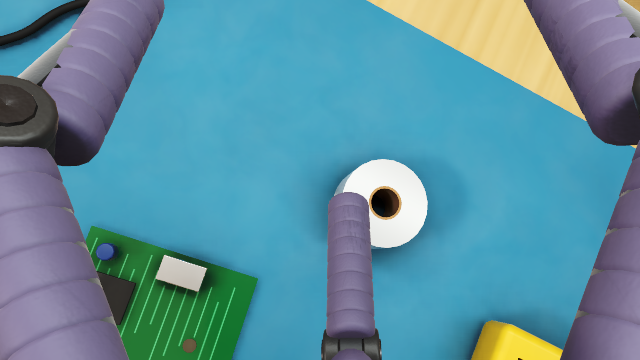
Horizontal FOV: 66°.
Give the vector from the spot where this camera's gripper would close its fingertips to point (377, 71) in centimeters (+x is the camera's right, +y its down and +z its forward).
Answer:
(3.3, -4.8, 20.3)

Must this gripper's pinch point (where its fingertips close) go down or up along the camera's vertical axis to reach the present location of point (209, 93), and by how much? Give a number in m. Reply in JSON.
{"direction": "up", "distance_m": 0.030}

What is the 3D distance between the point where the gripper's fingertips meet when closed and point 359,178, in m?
0.163

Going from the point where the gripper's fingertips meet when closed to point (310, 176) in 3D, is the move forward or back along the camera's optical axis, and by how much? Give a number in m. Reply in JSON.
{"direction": "forward", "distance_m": 0.184}

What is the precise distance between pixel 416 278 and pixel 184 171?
159 mm

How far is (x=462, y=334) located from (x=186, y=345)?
16.9cm

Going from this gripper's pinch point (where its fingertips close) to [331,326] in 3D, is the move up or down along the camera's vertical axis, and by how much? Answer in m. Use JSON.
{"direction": "down", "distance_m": 0.065}

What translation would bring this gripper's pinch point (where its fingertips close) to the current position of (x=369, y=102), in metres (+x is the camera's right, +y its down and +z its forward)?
(0.027, -0.027, 0.199)

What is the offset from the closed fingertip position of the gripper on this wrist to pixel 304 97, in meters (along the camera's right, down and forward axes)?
(-0.016, -0.029, 0.192)

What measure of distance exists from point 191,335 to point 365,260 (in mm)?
172

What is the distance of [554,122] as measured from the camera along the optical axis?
0.349 meters

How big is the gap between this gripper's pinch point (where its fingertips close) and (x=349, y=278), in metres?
0.055

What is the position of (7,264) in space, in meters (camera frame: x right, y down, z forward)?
(-0.039, 0.011, 0.062)

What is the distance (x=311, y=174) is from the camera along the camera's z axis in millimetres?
312

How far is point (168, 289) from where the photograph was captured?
0.284 meters

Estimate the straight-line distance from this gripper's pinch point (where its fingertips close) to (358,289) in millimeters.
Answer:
58

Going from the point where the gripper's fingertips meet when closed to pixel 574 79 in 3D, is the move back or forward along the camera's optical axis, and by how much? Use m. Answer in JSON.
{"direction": "back", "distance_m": 0.046}

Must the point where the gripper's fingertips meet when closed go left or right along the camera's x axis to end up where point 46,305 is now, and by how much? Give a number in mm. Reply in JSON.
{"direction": "left", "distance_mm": 39}

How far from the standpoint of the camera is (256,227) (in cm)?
30.1

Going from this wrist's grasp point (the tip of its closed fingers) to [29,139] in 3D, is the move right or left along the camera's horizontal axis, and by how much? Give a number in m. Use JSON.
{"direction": "left", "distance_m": 0.048}
